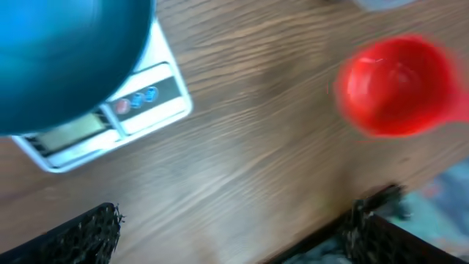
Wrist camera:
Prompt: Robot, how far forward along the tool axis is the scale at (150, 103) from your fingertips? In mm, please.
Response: 154 millimeters.

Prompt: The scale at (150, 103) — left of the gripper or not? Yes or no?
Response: Yes.

